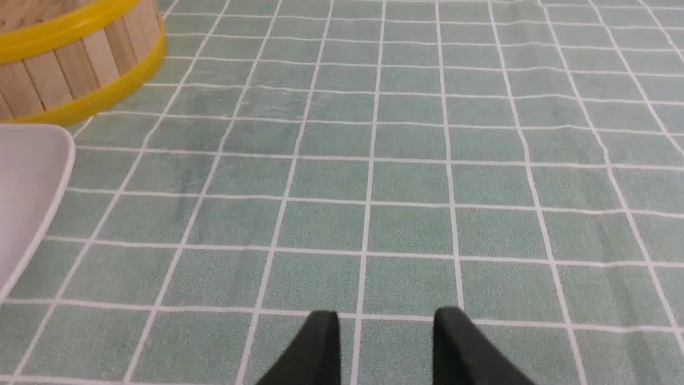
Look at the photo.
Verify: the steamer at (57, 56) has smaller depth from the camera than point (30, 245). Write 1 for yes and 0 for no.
0
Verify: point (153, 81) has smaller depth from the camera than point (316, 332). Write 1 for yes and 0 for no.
0
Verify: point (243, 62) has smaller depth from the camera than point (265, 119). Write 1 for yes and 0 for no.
0
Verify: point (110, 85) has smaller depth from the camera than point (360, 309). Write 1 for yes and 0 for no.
0
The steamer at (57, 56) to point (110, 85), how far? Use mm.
42 mm
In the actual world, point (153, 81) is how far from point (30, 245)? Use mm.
195 mm
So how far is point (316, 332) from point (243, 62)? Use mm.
378 mm
